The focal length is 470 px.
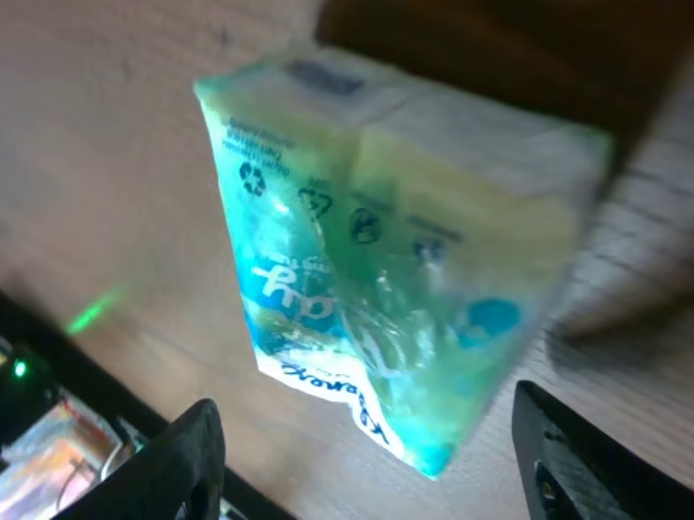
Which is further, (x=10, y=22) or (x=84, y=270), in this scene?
(x=84, y=270)

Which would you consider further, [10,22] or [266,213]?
[10,22]

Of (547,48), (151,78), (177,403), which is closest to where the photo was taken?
(547,48)

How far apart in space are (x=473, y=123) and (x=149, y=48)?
0.08m

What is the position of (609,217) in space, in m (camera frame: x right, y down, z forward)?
(0.040, -0.007, 0.070)

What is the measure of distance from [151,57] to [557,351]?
0.11 metres

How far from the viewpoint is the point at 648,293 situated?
0.245 feet

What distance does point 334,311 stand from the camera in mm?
76

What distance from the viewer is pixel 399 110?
0.212ft

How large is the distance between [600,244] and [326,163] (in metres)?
0.05

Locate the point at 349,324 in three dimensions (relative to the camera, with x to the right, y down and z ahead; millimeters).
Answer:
(0, 10, 76)

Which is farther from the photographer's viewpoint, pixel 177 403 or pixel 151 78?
pixel 177 403

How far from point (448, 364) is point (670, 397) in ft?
0.16

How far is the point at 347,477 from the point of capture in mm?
221

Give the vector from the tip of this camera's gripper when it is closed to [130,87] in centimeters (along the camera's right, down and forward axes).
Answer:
(-5.6, -7.8, 2.3)

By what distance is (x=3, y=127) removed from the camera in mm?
181

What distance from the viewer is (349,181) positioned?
0.06 m

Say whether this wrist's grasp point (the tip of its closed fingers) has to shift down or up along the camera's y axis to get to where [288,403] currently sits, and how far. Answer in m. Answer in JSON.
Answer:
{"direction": "down", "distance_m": 0.027}

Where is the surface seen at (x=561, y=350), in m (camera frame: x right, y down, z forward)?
(0.043, 0.018, 0.093)

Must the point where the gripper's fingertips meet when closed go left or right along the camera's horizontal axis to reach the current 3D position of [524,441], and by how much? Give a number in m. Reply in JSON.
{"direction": "right", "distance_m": 0.033}

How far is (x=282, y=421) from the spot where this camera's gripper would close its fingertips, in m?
0.14

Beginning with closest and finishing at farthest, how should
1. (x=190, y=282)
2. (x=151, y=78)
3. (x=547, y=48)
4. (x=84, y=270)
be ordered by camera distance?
(x=547, y=48)
(x=151, y=78)
(x=190, y=282)
(x=84, y=270)

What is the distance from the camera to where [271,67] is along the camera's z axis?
0.07 meters

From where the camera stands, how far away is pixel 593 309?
8.3 centimetres

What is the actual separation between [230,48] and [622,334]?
0.09 metres

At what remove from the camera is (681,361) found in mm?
79

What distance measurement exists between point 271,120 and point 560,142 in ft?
0.13
